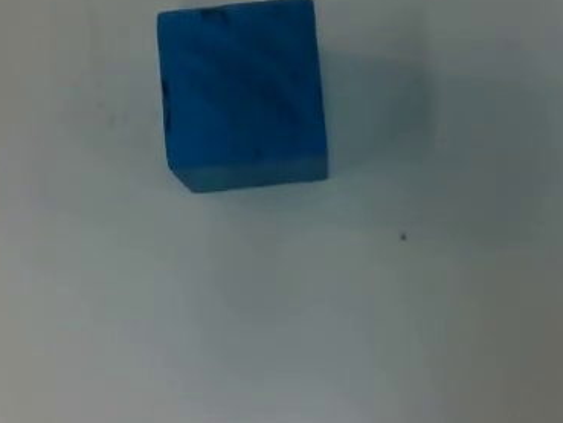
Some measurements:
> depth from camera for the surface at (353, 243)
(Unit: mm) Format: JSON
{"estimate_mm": 331}
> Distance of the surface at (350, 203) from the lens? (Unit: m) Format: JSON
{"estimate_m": 0.333}
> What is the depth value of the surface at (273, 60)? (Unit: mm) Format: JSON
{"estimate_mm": 293}
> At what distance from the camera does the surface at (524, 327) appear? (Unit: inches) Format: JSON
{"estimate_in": 12.7}
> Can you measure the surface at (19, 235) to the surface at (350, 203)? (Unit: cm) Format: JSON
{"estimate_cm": 12.0}
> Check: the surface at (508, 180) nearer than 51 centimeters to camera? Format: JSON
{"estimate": true}
